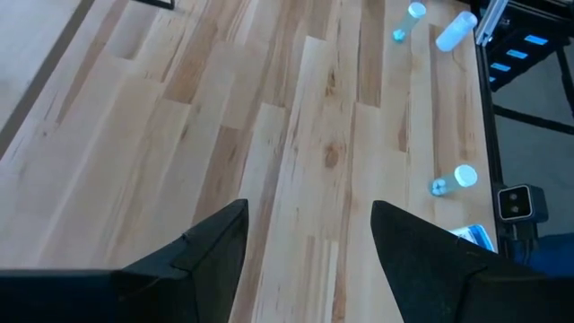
The separation between the fingertips and the bottle cap @ (465, 173) measures 32.0 cm.
